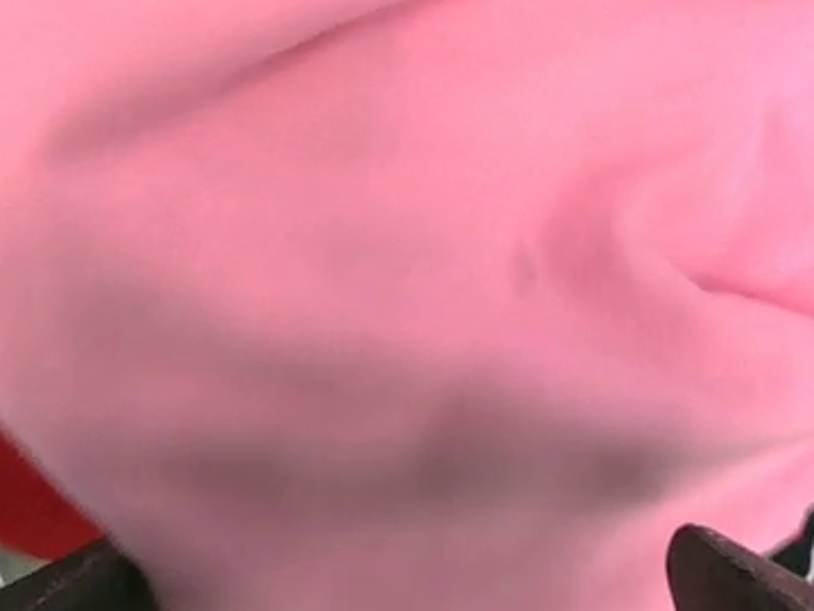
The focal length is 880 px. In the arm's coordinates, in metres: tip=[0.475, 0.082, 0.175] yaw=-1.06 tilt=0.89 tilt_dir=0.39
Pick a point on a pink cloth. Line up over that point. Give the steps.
Pink cloth: at (568, 247)
Spot straight below the gripper: (361, 502)
Error right in the image ≈ 0.023 m
Error up in the image ≈ 0.051 m
Image right, in the arm's axes = (cos(yaw), sin(yaw)) = (cos(-1.06), sin(-1.06)) = (0.489, -0.872)
Image up, in the arm's axes = (-sin(yaw), cos(yaw)) = (0.872, 0.489)
Move = error right · image right + error up · image up = 0.023 · (0.489, -0.872) + 0.051 · (0.872, 0.489) = (0.056, 0.005) m
Goal = tip + move = (0.475, 0.082) + (0.056, 0.005) = (0.531, 0.087) m
Distance to move = √(0.056² + 0.005²) = 0.056 m
Already lined up (within 0.02 m)? 0.056 ≥ 0.02, so no
